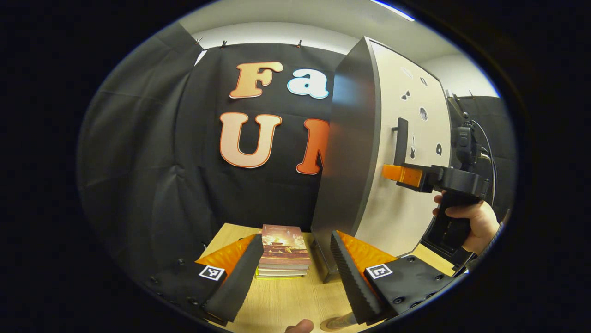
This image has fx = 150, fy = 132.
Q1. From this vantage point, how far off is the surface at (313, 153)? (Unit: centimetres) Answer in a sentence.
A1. The surface at (313, 153) appears at a camera distance of 73.5 cm.

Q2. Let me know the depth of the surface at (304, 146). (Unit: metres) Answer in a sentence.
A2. Measured from the camera, the surface at (304, 146) is 0.736 m away.

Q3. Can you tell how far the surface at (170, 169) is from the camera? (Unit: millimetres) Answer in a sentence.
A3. The distance between the lens and the surface at (170, 169) is 593 mm.

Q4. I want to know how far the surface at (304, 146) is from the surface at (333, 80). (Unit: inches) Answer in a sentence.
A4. The estimated distance from the surface at (333, 80) to the surface at (304, 146) is 20.2 in.

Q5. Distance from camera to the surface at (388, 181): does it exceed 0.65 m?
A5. No.

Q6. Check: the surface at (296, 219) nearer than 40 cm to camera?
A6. No.

